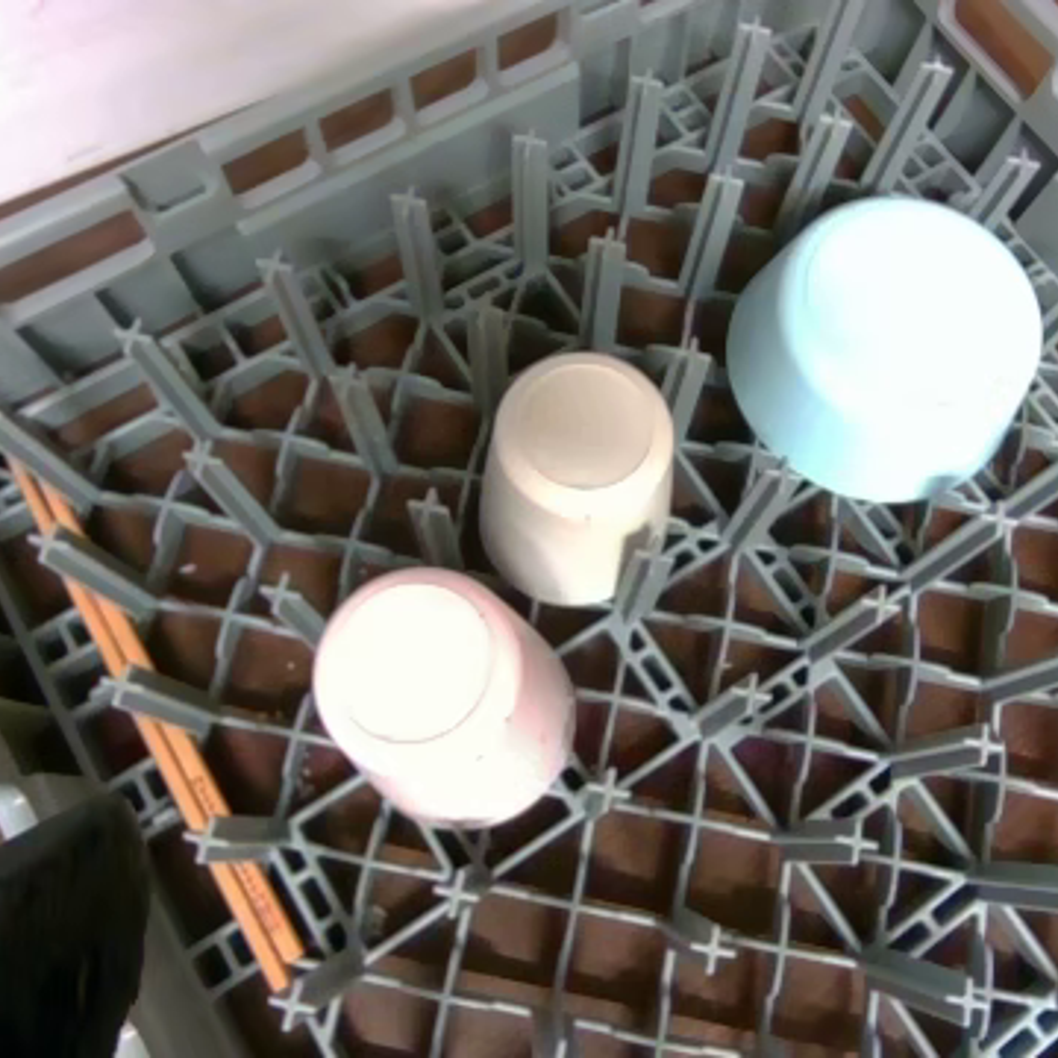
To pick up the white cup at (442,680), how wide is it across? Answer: 5.8cm
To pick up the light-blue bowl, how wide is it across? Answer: 11.1cm
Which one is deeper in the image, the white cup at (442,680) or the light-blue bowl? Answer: the light-blue bowl
